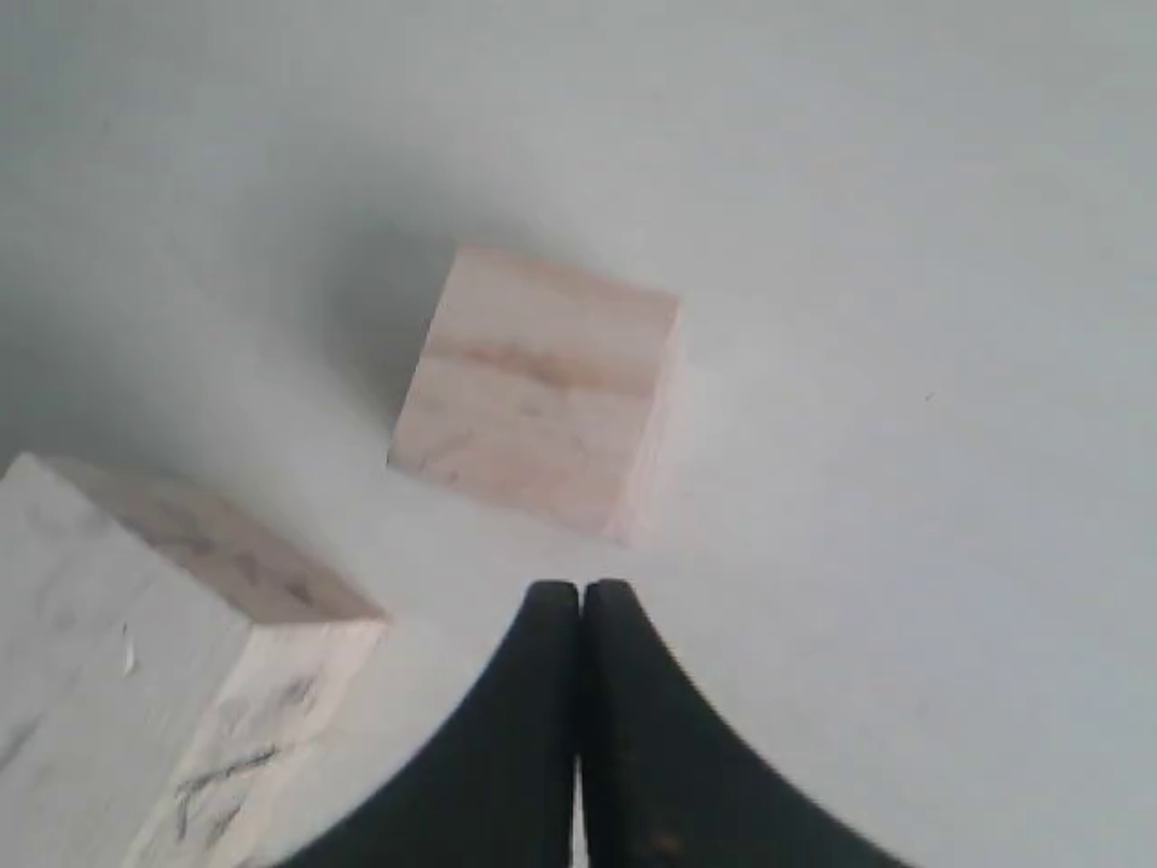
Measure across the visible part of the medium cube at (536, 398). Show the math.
Actual size ≈ 5.9 cm
Opposite edges: (503, 503), (579, 269)
Size in pixels = √((579 - 503)² + (503 - 269)²) = 246 px
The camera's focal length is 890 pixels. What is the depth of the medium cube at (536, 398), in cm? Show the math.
Distance = focal length · actual size / size in pixels = 890 · 5.9 / 246 = 21.3 cm
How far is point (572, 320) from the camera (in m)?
0.215
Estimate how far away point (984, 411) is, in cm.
25.4
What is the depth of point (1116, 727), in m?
0.234
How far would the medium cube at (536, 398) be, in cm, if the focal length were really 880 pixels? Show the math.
Distance = focal length · actual size / size in pixels = 880 · 5.9 / 246 = 21.1 cm
